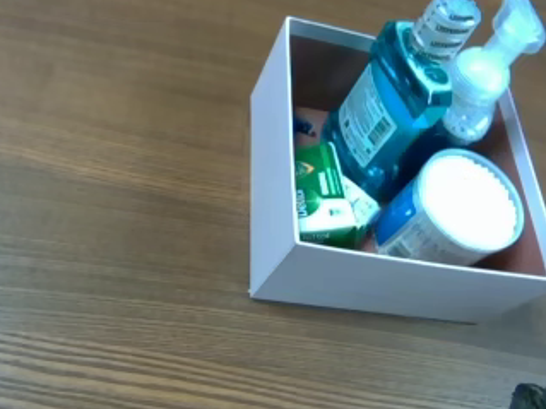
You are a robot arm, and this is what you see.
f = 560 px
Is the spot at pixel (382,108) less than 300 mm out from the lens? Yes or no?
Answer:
No
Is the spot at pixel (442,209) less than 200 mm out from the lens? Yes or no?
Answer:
No
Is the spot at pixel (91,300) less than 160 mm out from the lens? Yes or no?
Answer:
No
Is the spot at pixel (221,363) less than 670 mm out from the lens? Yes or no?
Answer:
Yes
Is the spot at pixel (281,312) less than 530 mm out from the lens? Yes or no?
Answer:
Yes
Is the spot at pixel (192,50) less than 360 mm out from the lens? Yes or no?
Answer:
No
